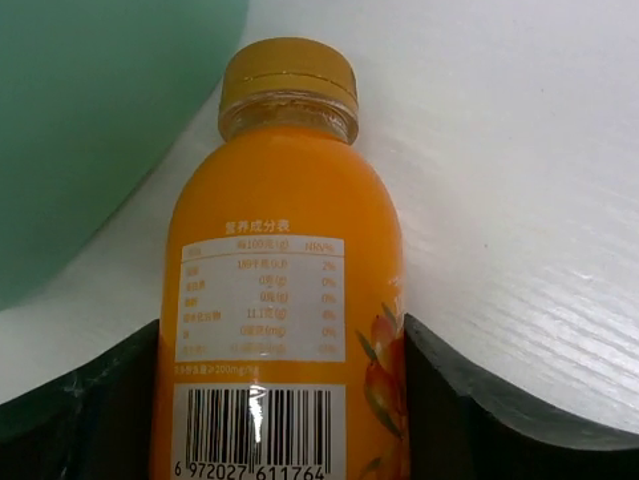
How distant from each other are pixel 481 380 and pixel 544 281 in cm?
7.6

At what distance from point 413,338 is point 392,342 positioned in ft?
0.036

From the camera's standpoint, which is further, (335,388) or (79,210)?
(79,210)

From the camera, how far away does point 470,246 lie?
0.538 feet

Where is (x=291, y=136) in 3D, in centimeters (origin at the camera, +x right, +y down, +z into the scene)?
(-0.7, -2.4, 12.5)

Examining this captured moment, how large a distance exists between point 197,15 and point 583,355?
0.479 ft

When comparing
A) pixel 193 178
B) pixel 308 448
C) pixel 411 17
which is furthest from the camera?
pixel 411 17

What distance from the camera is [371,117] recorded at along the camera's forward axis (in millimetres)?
173

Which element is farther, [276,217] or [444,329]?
[444,329]

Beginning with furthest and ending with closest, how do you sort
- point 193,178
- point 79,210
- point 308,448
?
point 79,210 > point 193,178 > point 308,448

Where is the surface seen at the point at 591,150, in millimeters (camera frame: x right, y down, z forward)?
(83, -27, 163)

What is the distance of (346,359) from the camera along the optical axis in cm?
10.5

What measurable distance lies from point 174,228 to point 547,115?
0.389 feet

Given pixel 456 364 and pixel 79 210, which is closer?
pixel 456 364

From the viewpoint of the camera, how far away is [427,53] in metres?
0.173

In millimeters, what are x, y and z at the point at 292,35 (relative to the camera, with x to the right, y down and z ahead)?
(-9, -69, 180)

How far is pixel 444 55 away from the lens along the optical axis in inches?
6.79

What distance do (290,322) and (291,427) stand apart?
2.0 centimetres

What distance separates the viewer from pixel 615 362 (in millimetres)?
154

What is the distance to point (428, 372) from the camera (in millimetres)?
107

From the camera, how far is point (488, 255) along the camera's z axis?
0.163 metres

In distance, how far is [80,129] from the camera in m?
0.126

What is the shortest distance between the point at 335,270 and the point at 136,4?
7.2 centimetres
